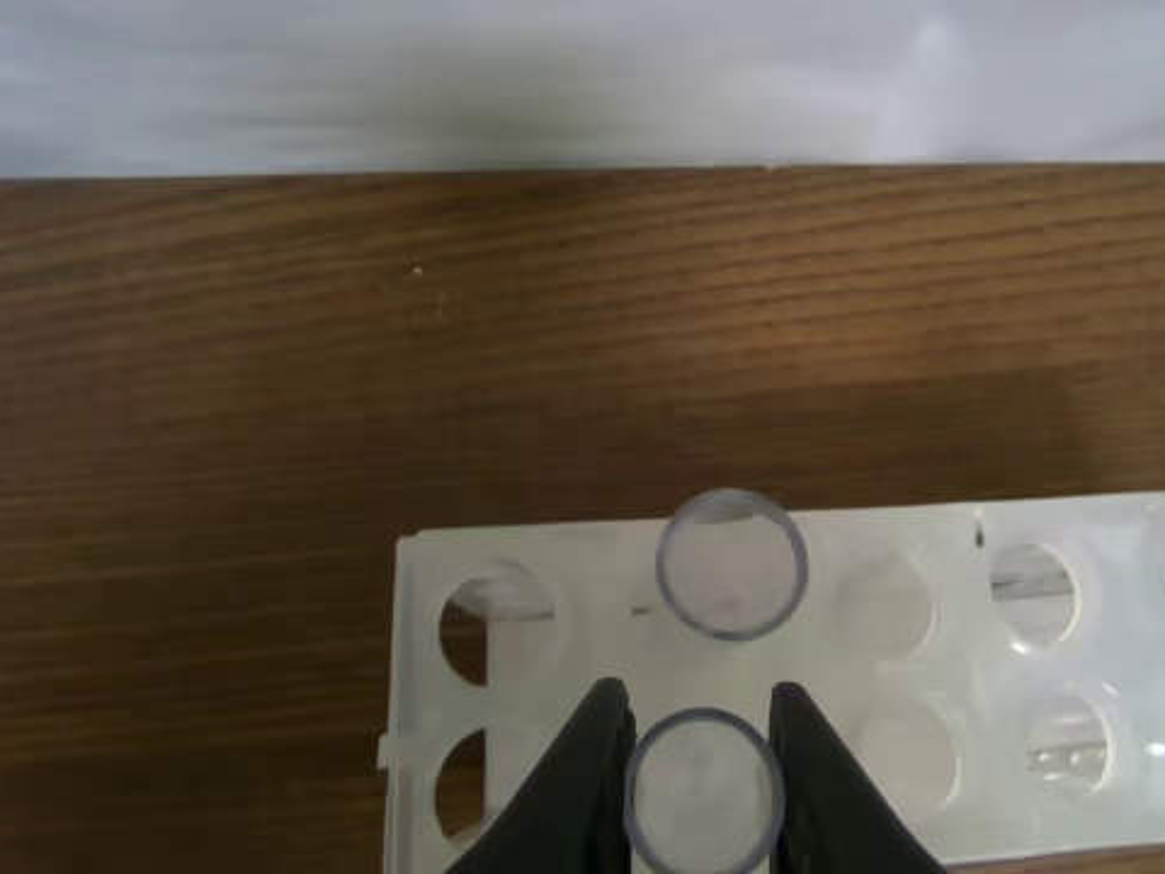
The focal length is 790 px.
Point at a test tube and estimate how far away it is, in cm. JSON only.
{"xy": [731, 569], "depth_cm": 12.5}
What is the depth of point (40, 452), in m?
0.212
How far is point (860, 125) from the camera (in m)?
0.252
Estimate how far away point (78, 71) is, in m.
0.210
